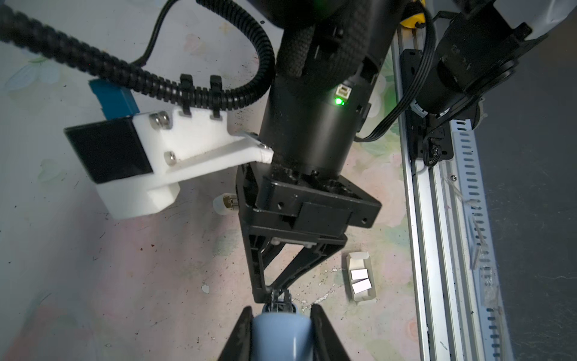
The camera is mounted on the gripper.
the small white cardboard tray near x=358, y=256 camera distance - 29.1 cm
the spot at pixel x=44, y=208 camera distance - 29.5 cm
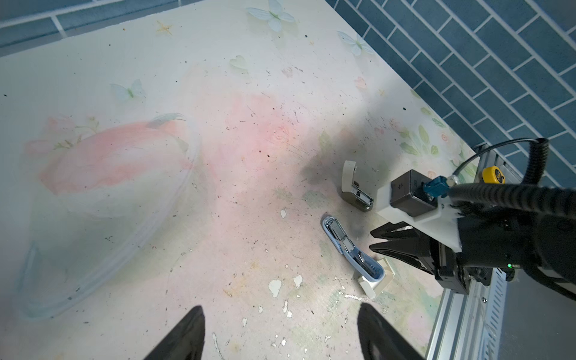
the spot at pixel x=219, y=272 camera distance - 26.3 cm
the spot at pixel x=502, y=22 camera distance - 44.5 cm
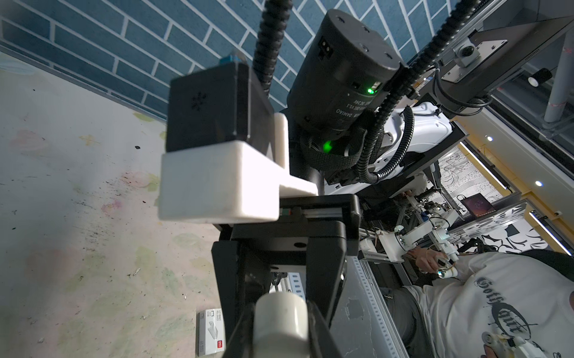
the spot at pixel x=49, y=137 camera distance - 30.5 cm
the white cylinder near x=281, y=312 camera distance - 7.9 cm
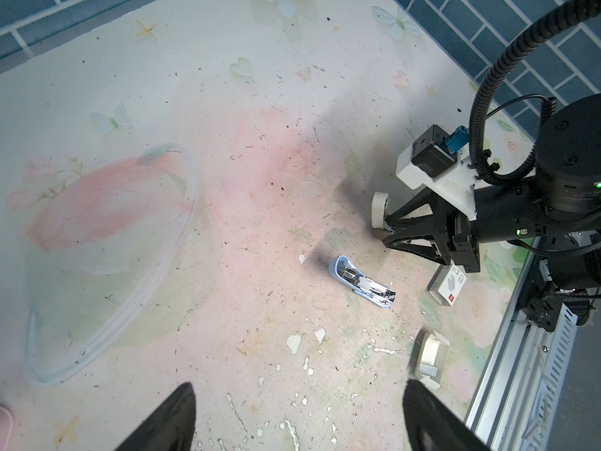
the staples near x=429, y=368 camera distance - 33.4 cm
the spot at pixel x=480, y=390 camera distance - 35.1 cm
